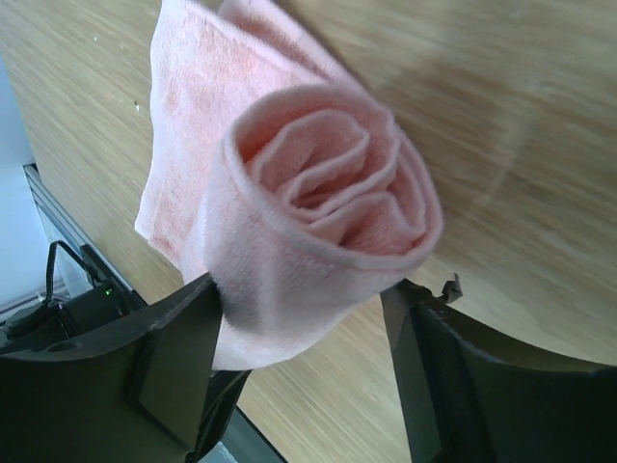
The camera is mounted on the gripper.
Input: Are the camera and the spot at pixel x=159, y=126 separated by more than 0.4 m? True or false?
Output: false
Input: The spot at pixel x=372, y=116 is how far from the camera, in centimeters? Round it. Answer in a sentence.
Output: The range from the camera to the spot at pixel x=372, y=116 is 12 cm.
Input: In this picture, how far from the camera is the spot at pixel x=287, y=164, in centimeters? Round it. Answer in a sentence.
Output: The distance between the lens and the spot at pixel x=287, y=164 is 11 cm.
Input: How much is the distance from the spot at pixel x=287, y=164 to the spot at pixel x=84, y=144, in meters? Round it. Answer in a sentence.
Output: In the real scene, the spot at pixel x=287, y=164 and the spot at pixel x=84, y=144 are separated by 0.37 m, point to point.
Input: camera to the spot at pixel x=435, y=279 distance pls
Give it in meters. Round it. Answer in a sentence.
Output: The depth of the spot at pixel x=435, y=279 is 0.16 m.
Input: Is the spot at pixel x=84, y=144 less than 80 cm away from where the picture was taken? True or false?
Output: true
